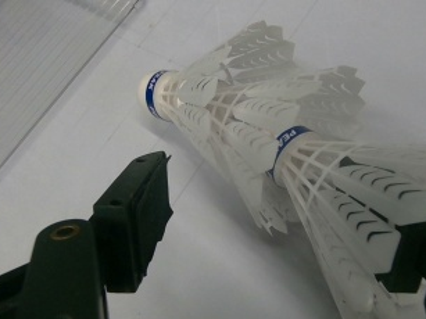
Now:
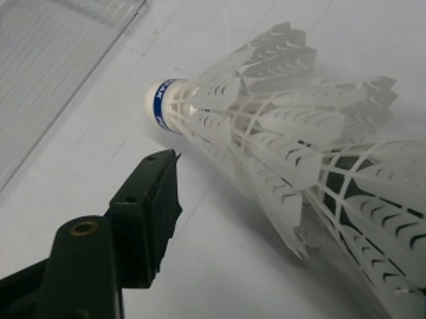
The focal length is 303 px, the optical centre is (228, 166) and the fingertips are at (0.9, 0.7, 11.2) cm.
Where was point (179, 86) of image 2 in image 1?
[169, 78]
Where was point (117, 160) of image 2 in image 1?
[111, 144]
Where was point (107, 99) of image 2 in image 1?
[103, 87]
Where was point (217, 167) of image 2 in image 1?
[201, 154]
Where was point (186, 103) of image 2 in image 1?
[174, 95]
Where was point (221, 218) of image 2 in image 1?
[205, 203]
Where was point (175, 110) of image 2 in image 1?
[165, 101]
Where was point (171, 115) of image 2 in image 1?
[162, 105]
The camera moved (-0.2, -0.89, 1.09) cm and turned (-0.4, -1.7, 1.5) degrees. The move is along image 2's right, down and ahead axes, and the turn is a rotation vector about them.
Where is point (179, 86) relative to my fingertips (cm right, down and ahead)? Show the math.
In image 1: (169, 78)
Lens distortion: small
Without the rotation = (169, 78) rotated by (0.4, 1.7, -1.5) degrees = (176, 78)
Shift in y = 78 − 86 = -8 px, too small to triangulate
Depth ≈ 13.4 cm
Right of the camera = (x − centre x) × depth ÷ focal length = (179 − 228) × 13.4 ÷ 303 = -2.2 cm
Down from the camera = (y − centre y) × depth ÷ focal length = (86 − 166) × 13.4 ÷ 303 = -3.5 cm
Offset = (right, down, depth) − fingertips = (-2.2, -3.5, 13.4) − (0.9, 0.7, 11.2) = (-3.1, -4.2, 2.2) cm
Between the fingers? no
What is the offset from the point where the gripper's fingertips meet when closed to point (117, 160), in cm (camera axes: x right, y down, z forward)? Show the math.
In image 1: (111, 144)
Lens distortion: small
Without the rotation = (111, 144) rotated by (0.4, 1.7, -1.5) degrees = (121, 145)
Shift in y = 145 − 160 = -15 px
Pixels from centre = 145 − 166 = -21 px
Depth = (focal length × move down − pixels from centre × move ahead) ÷ shift = (303 × (-0.89) − (-21) × 1.09) ÷ (-15) = (-269.67 − (-22.89)) ÷ (-15) = -246.78 ÷ (-15) = 16.5 cm
Right of the camera = (x − centre x) × depth ÷ focal length = (117 − 228) × 16.5 ÷ 303 = -6.0 cm
Down from the camera = (y − centre y) × depth ÷ focal length = (160 − 166) × 16.5 ÷ 303 = -0.3 cm
Offset = (right, down, depth) − fingertips = (-6.0, -0.3, 16.5) − (0.9, 0.7, 11.2) = (-6.9, -1.0, 5.3) cm
Between the fingers? no
